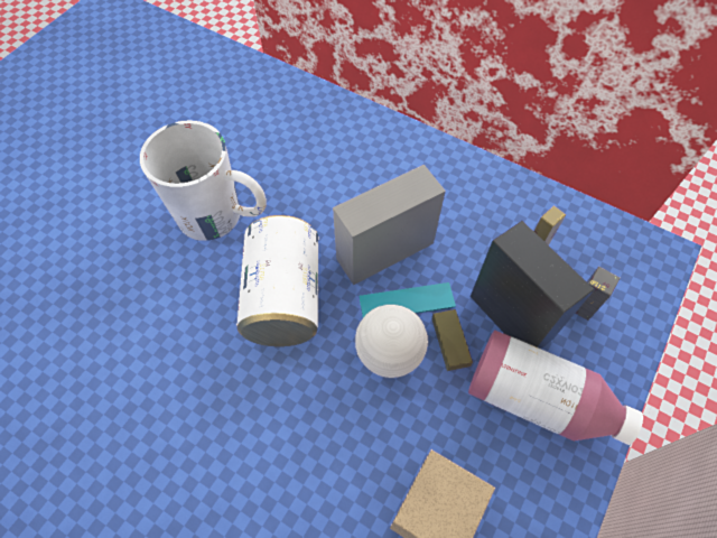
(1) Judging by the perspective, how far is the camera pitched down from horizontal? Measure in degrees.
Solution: 61
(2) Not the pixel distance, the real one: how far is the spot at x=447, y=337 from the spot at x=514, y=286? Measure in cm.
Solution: 8.8
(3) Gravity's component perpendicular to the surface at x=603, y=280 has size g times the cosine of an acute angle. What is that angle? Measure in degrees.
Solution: 0
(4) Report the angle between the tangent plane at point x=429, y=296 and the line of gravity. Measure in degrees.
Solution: 90
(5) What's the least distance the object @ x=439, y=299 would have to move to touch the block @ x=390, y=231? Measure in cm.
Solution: 1.5
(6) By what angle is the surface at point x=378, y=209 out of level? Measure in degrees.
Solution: 0
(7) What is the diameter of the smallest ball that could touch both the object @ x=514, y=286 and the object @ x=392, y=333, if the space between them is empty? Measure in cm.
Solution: 7.1
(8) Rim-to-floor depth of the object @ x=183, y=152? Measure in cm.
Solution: 9.6
